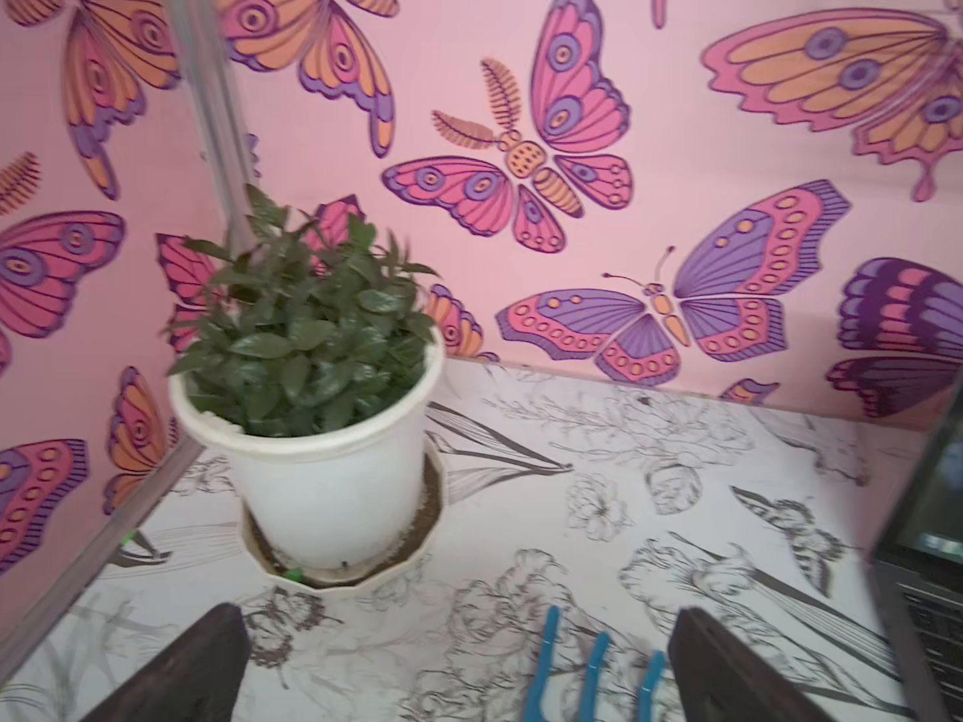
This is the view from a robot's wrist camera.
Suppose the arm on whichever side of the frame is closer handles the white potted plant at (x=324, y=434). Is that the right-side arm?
no
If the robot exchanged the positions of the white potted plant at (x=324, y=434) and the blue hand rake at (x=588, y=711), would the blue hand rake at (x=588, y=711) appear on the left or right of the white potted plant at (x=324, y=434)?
left
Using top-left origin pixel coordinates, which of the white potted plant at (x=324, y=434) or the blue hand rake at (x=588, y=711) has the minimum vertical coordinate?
the white potted plant
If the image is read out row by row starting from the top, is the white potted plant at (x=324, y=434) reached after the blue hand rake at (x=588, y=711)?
no
